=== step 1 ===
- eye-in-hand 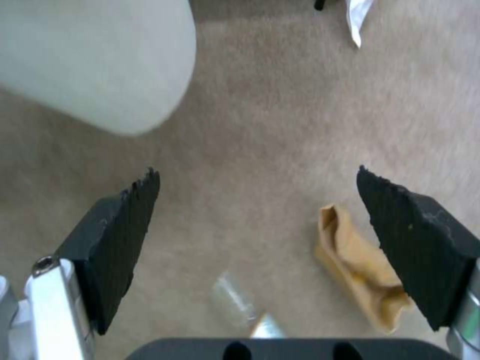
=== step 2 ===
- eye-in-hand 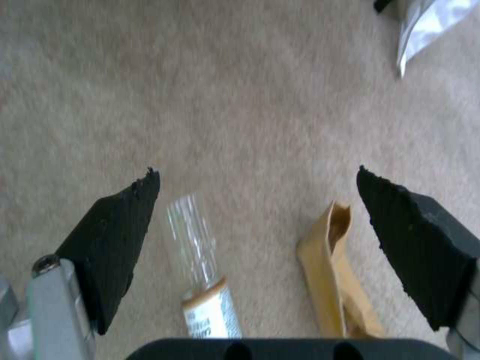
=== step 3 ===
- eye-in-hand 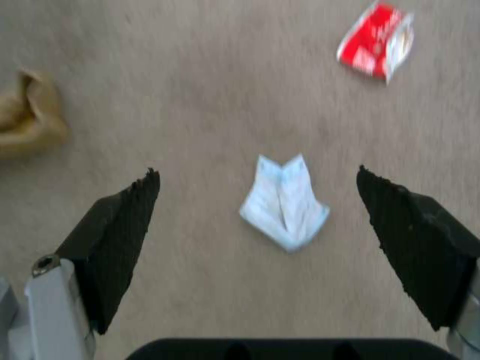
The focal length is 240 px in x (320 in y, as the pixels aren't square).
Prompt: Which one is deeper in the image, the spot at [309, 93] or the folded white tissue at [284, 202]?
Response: spot at [309, 93]

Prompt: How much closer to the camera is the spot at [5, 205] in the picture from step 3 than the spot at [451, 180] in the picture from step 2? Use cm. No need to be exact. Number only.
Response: 23

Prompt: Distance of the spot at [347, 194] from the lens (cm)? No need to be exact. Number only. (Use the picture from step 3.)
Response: 42

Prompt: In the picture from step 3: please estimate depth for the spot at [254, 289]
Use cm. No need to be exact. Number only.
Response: 36

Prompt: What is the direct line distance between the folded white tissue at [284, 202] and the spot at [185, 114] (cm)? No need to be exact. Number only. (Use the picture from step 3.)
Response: 20

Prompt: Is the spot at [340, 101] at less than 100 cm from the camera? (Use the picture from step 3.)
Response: Yes

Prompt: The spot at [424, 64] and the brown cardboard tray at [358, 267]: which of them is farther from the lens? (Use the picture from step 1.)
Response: spot at [424, 64]

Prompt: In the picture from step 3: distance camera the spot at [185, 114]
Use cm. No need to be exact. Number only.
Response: 42

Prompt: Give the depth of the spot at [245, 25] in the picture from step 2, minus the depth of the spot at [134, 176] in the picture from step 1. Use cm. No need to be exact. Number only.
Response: -8

